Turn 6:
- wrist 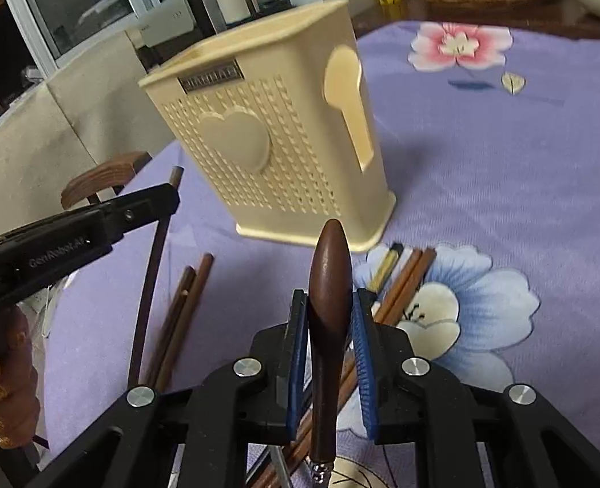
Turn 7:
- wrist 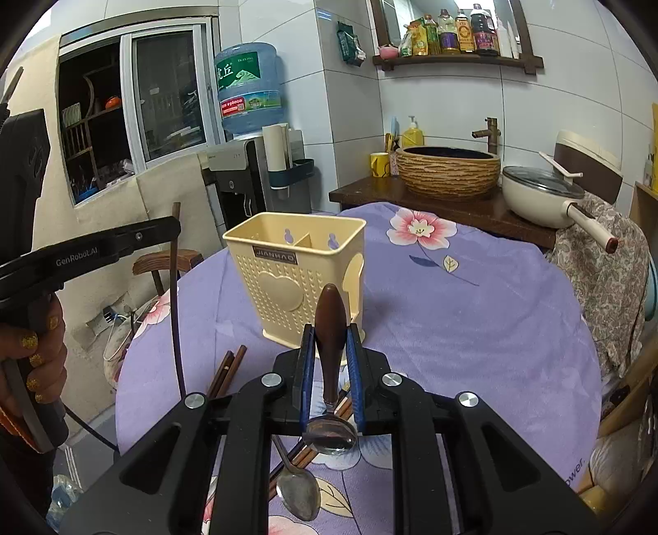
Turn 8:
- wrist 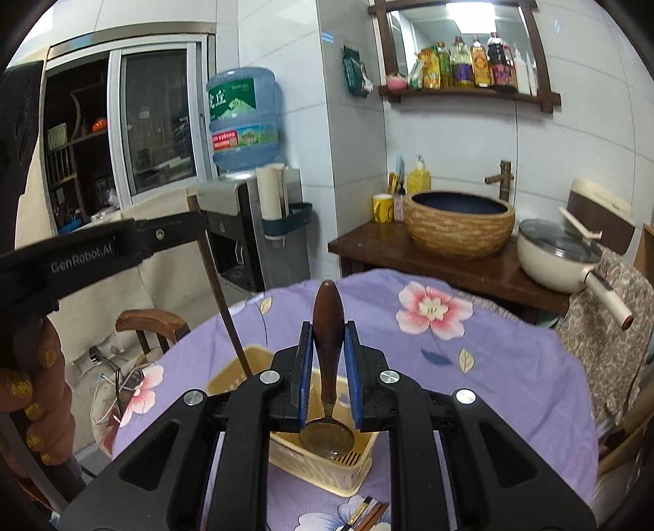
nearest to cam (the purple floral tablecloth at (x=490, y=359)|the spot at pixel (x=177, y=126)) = purple floral tablecloth at (x=490, y=359)
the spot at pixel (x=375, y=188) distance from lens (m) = 1.04
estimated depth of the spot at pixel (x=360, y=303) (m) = 0.50
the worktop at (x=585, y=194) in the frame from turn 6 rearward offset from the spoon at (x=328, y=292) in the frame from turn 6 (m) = 0.07
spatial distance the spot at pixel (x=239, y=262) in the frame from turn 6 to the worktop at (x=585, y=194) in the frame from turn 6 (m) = 0.27
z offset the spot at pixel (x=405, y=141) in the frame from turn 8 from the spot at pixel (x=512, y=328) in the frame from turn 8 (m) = 0.62
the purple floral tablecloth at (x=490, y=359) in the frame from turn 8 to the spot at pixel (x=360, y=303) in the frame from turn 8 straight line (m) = 0.28
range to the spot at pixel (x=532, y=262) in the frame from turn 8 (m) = 0.48
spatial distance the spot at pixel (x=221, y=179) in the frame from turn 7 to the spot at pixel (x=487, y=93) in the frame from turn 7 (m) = 1.19
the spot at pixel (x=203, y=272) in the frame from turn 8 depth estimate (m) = 1.03
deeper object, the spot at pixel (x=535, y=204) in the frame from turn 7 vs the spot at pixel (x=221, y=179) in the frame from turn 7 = spot at pixel (x=221, y=179) in the frame from turn 7
